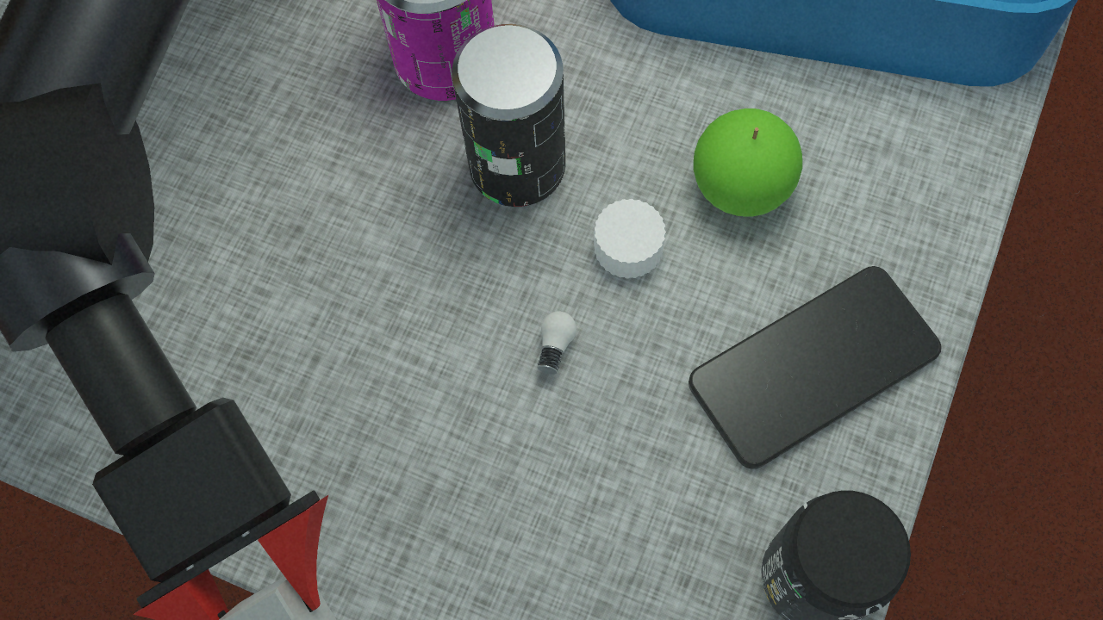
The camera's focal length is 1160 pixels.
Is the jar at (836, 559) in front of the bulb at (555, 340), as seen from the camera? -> Yes.
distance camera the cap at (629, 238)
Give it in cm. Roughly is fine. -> 74
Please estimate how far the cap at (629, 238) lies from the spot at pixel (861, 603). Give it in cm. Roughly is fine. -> 27
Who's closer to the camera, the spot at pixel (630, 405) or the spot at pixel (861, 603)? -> spot at pixel (861, 603)
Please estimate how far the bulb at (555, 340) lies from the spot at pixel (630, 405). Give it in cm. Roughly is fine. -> 6
